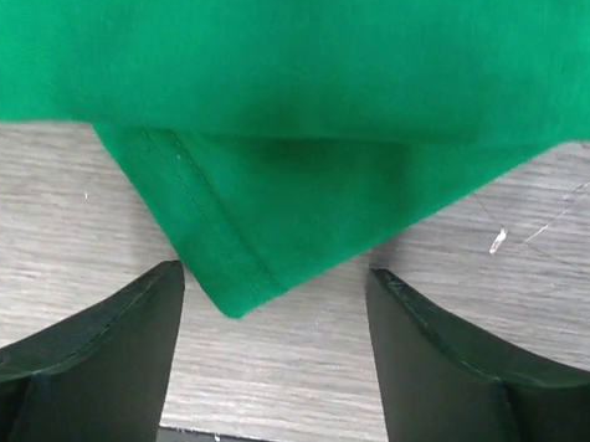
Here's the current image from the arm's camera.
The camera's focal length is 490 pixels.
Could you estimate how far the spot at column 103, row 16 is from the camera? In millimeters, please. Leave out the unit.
95
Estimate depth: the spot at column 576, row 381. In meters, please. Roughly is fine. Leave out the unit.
0.07
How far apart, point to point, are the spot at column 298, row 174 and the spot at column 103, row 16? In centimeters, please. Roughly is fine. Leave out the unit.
6
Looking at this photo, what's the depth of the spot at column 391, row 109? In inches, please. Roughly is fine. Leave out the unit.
4
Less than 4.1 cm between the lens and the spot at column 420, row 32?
no
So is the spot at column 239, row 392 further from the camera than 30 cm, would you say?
no
